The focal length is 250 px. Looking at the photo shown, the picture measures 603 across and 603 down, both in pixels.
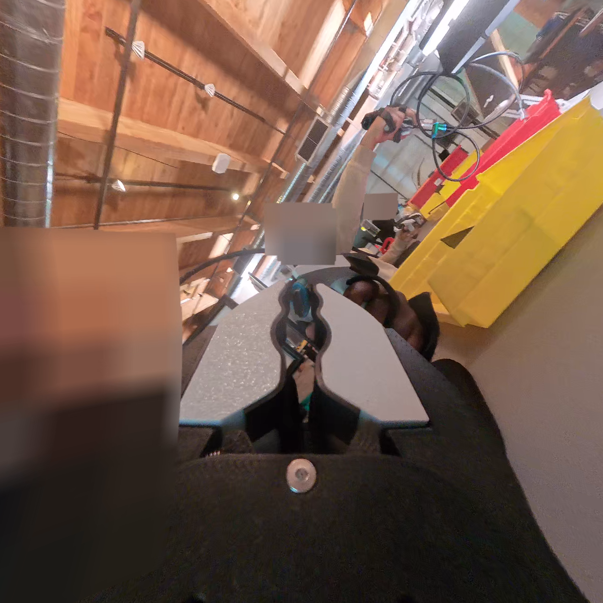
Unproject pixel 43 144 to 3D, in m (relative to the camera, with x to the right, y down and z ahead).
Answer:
(-1.434, -0.873, 1.405)

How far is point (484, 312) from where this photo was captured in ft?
1.05

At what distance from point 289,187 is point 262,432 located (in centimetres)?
515.0

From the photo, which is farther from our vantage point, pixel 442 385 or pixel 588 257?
pixel 588 257

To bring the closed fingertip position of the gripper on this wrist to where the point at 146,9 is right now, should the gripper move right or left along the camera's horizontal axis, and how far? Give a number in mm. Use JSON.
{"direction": "left", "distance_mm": 1223}

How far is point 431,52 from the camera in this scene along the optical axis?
1.996ft

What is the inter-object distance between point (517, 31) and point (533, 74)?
1.57m

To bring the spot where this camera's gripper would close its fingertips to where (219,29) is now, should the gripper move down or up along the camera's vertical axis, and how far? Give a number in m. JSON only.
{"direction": "up", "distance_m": 2.723}

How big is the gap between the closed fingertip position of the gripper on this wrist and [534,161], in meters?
0.35

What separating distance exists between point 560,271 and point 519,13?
5.72 m

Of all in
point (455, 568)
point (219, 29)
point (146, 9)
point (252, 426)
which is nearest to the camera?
point (455, 568)

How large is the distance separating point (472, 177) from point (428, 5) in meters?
5.86

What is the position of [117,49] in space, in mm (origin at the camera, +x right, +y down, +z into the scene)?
(-1473, -2017, 2023)

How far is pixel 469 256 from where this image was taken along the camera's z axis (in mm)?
310

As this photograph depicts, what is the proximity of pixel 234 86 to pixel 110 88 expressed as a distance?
155.4 cm

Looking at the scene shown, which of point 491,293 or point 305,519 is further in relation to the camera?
point 491,293

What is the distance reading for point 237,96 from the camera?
129.97 inches

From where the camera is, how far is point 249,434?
0.225ft

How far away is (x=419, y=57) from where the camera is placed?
192.89 inches

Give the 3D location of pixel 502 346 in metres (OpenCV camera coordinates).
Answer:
(0.225, 0.050, 0.283)

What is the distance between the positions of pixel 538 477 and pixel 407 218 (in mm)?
1303

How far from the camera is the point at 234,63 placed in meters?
2.94

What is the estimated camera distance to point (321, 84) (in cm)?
434.6

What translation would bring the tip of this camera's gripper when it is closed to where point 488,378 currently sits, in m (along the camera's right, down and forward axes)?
(0.198, 0.089, 0.123)

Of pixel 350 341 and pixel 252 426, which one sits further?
pixel 350 341

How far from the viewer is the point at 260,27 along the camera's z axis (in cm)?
288.4

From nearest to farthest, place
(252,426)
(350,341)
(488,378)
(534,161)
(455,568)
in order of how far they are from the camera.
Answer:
(455,568) < (252,426) < (350,341) < (488,378) < (534,161)
